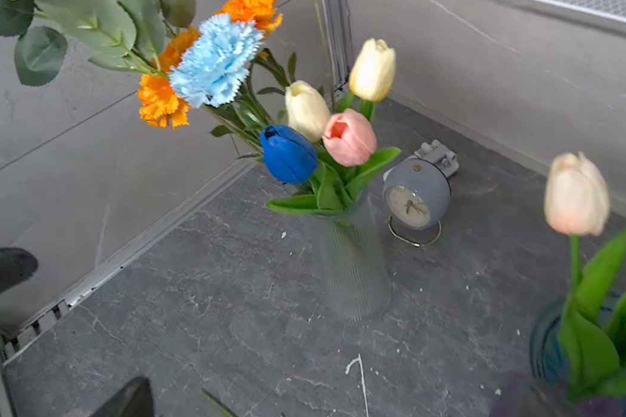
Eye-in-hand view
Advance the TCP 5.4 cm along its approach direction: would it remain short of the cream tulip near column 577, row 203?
Yes
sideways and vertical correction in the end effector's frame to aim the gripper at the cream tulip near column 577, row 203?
13.1 cm to the right, 3.1 cm down
